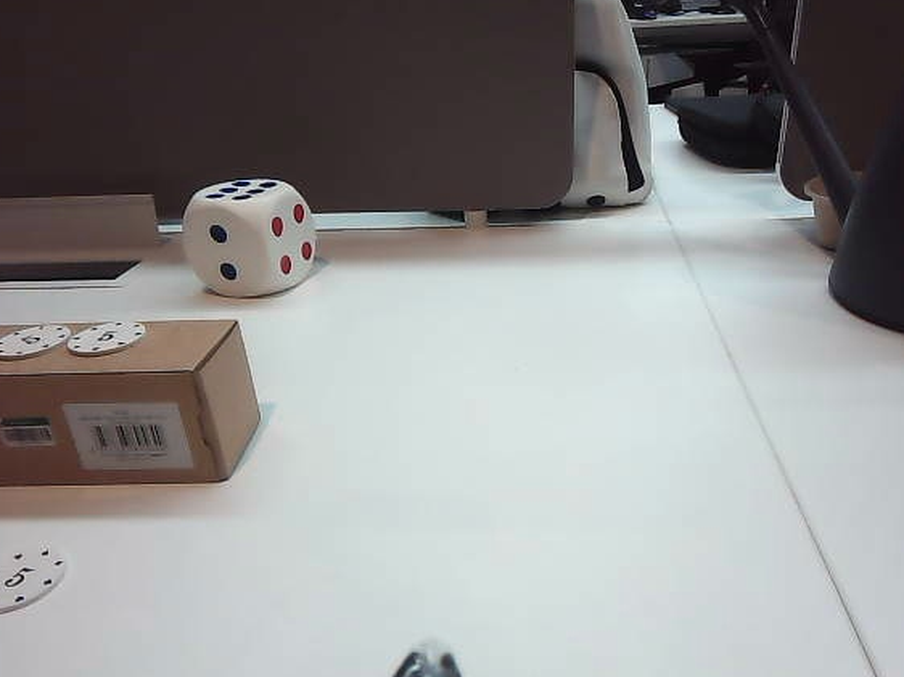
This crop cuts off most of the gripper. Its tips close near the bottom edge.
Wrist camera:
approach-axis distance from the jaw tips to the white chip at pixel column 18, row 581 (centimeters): 16.4
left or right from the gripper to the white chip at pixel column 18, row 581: left
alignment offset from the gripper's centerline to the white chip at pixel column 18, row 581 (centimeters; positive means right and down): -21.0, 17.1
